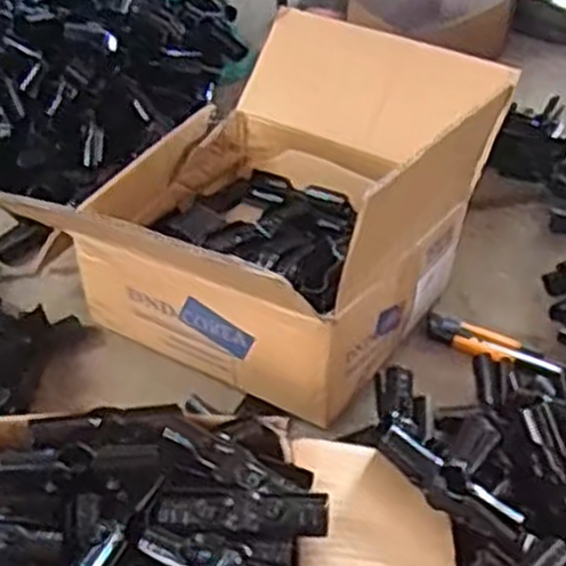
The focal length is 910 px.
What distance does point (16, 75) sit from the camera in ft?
3.772

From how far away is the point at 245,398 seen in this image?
0.952m

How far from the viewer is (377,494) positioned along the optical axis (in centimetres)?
75.5

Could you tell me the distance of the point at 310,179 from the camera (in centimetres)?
112.6

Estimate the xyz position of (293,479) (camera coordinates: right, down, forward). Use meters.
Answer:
(0.009, 0.162, 0.740)

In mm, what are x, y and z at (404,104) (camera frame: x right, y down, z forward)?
(139, -204, 1072)

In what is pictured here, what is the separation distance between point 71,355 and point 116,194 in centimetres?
18.6

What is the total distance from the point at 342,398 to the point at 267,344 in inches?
3.76

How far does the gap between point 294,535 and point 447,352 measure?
38.3cm

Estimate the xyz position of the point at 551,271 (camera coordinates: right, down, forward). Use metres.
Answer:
(0.315, -0.013, 1.096)

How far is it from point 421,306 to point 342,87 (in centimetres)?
29.3

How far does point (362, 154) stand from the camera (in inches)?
43.30

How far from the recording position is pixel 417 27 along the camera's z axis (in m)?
1.409

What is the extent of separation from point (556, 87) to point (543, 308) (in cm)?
42.0

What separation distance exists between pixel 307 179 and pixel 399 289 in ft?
0.905

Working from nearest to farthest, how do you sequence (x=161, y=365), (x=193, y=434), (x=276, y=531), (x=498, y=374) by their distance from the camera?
(x=276, y=531) < (x=193, y=434) < (x=498, y=374) < (x=161, y=365)

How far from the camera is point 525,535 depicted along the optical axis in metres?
0.742

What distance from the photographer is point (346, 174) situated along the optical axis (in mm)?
1113

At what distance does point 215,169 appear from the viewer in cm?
111.9

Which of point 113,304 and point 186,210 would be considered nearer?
point 113,304

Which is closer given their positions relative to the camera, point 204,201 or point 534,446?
point 534,446

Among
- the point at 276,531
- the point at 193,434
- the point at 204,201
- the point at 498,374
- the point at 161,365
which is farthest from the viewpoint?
the point at 204,201

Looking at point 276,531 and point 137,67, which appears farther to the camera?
point 137,67
